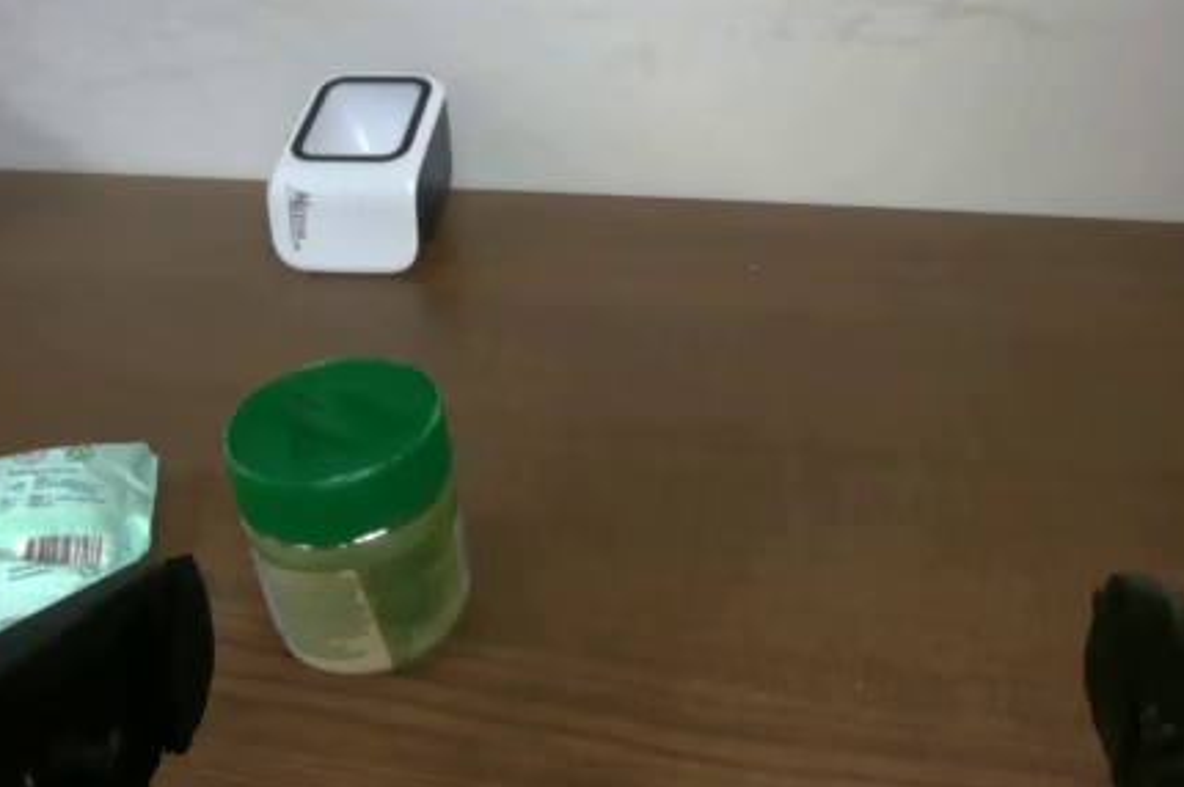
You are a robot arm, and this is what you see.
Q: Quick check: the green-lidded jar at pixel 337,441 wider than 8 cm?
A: Nope.
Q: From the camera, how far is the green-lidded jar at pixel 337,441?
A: The green-lidded jar at pixel 337,441 sits about 26.2 cm away.
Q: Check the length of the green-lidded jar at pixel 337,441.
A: 10.1 cm or so.
